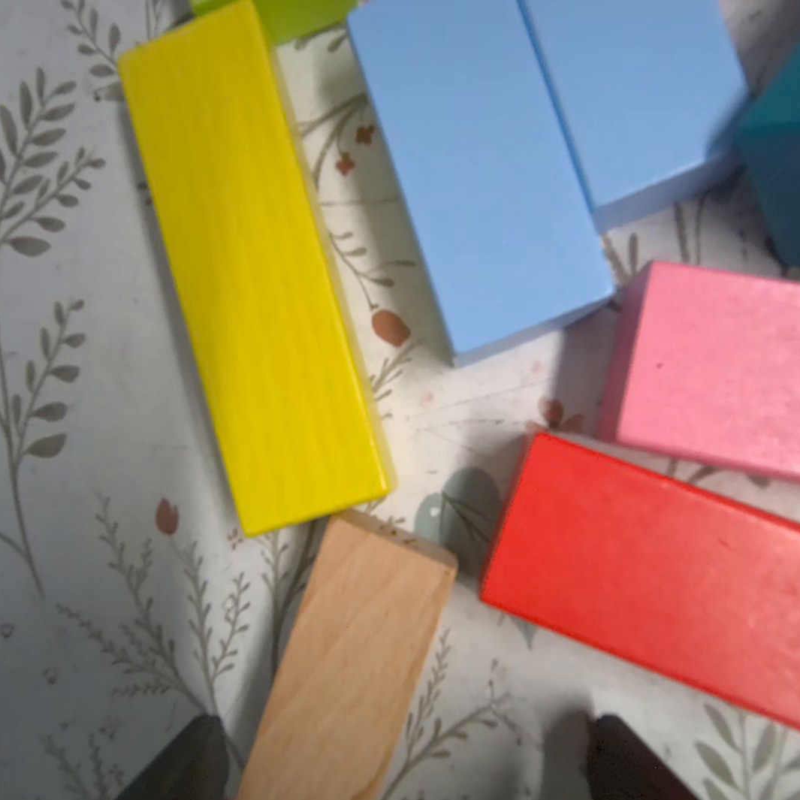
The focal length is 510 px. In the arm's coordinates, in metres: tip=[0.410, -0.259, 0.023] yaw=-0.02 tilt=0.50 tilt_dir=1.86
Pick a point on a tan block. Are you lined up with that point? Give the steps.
Tan block: pixel (341, 701)
Going straight down, the gripper lands at: (406, 734)
Gap right in the picture ≈ -0.010 m
Gap up in the picture ≈ 0.008 m
Picture right, in the arm's axes = (cos(yaw), sin(yaw)) = (cos(-0.02), sin(-0.02)) = (1.000, -0.020)
Picture up, in the arm's axes = (-sin(yaw), cos(yaw)) = (0.020, 1.000)
Move = gap right × picture right + gap up × picture up = -0.010 × (1.000, -0.020) + 0.008 × (0.020, 1.000) = (-0.010, 0.008) m
New position = tip + move = (0.410, -0.259) + (-0.010, 0.008) = (0.400, -0.251) m
Length of the move = √((-0.010)² + 0.008²) = 0.013 m
Lined up (within 0.02 m)? 0.013 < 0.02, so yes
